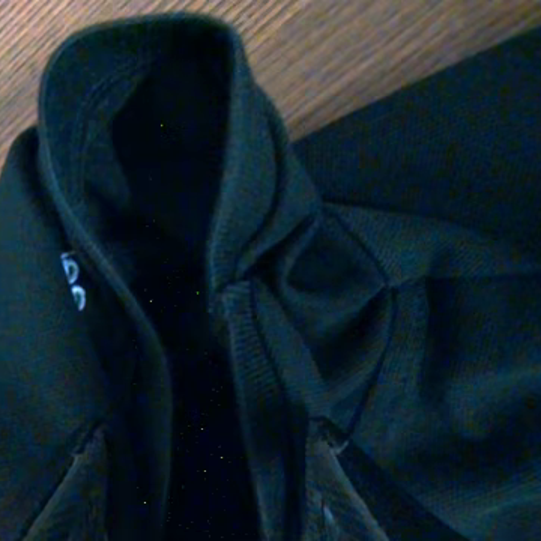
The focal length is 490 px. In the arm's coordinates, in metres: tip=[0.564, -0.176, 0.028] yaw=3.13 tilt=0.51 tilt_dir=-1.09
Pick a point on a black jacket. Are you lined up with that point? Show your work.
Black jacket: pixel (326, 337)
Where the gripper would land: (225, 416)
Gap right in the image ~ 0.023 m
Gap up in the image ~ 0.018 m
Image right, in the arm's axes = (cos(yaw), sin(yaw)) = (cos(3.13), sin(3.13)) = (-1.000, 0.012)
Image up, in the arm's axes = (-sin(yaw), cos(yaw)) = (-0.012, -1.000)
Move = gap right * image right + gap up * image up = 0.023 * (-1.000, 0.012) + 0.018 * (-0.012, -1.000) = (-0.023, -0.018) m
Target = tip + move = (0.564, -0.176) + (-0.023, -0.018) = (0.541, -0.194) m
Length of the move = sqrt((-0.023)**2 + (-0.018)**2) = 0.029 m
Lined up (within 0.02 m)? 0.029 >= 0.02, so no
